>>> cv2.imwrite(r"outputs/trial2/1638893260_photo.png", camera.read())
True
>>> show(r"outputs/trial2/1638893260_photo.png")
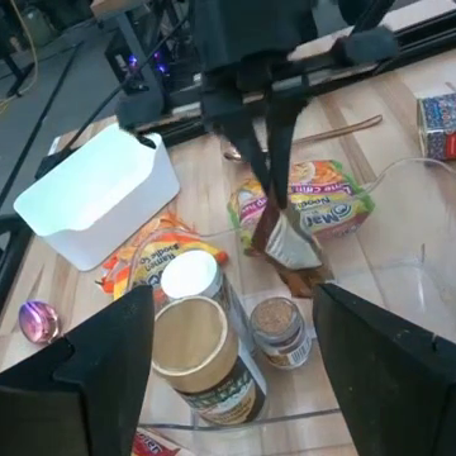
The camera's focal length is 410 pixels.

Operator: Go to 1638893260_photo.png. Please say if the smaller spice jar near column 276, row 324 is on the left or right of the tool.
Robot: right
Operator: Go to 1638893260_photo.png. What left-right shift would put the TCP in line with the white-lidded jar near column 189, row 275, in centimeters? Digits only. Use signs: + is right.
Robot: -2.1
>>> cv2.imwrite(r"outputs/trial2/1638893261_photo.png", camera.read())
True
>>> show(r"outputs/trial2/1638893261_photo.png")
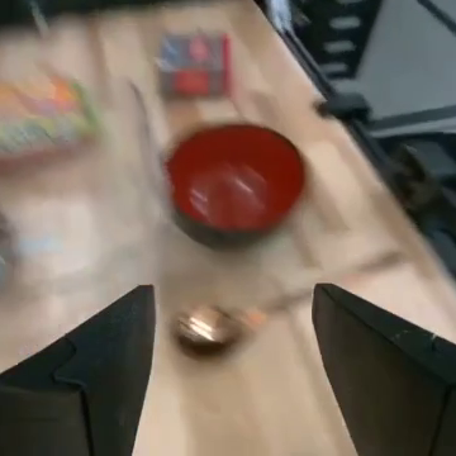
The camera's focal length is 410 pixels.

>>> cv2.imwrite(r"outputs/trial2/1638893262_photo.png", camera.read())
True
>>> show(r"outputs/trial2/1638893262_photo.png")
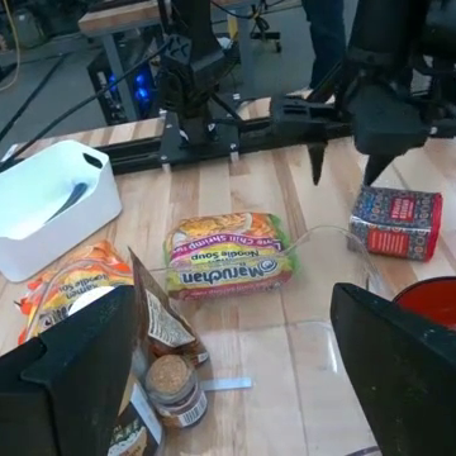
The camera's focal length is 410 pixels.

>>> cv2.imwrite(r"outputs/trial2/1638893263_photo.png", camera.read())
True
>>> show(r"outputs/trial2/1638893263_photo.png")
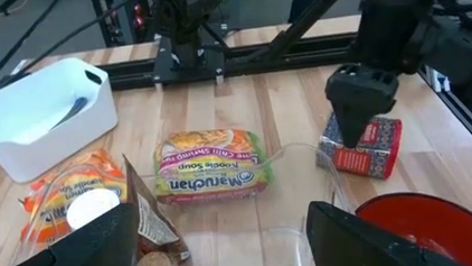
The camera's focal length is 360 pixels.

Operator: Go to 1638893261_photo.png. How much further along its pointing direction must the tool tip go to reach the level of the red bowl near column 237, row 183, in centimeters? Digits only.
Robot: 25.6
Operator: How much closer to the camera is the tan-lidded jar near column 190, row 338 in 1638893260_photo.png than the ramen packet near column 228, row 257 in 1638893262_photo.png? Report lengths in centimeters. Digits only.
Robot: 15.6
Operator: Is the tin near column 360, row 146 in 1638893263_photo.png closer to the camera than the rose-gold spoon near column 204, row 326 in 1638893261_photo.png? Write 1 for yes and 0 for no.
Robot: 0
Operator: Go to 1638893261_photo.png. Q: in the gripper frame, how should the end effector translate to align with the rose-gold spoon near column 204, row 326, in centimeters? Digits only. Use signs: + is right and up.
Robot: (-0.9, -11.0)
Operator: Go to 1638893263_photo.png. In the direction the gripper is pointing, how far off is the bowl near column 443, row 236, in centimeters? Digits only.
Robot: 16.7
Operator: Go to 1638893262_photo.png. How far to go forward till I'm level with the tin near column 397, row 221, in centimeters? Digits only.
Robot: 29.4
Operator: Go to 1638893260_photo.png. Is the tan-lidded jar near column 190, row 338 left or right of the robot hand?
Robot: left
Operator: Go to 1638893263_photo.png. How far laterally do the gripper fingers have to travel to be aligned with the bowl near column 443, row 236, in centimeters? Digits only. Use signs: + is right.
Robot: 20.1
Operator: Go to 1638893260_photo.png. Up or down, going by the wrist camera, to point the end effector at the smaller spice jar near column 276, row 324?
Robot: down
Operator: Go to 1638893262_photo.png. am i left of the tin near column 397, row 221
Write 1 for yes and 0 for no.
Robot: 1
